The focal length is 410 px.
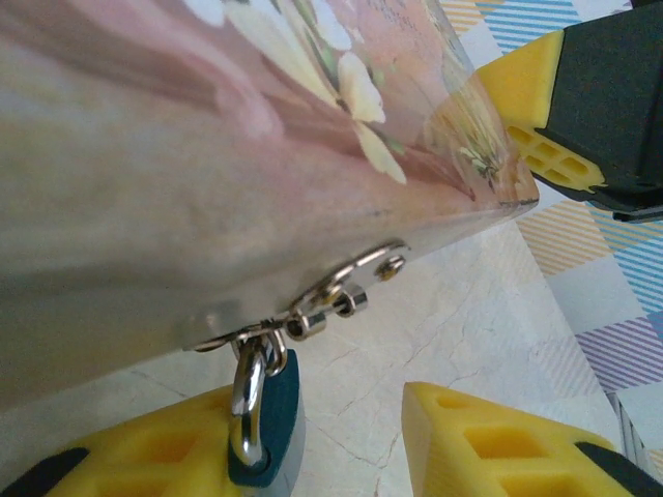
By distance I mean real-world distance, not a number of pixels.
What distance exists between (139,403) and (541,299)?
17.59 inches

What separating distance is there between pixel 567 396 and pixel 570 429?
36.6cm

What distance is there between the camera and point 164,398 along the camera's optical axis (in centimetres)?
10.2

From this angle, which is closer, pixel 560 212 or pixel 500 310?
pixel 500 310

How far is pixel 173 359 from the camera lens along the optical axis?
0.356ft

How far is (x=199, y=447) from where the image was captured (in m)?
0.06

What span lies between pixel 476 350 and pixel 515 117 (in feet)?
0.54

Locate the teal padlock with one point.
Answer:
(271, 413)

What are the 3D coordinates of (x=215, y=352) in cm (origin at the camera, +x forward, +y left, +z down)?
(11.9, 3.2, 3.0)

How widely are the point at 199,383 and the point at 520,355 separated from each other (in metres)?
0.28

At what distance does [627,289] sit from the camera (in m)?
0.52

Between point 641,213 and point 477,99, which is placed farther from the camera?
point 641,213

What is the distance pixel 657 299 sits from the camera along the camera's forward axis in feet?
1.64

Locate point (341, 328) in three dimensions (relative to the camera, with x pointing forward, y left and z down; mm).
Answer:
(167, -6, 32)

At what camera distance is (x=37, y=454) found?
8.0cm

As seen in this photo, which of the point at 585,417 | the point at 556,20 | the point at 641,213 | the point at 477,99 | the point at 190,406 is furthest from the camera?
the point at 556,20

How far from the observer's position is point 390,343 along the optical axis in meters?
0.19

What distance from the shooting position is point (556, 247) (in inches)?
21.52
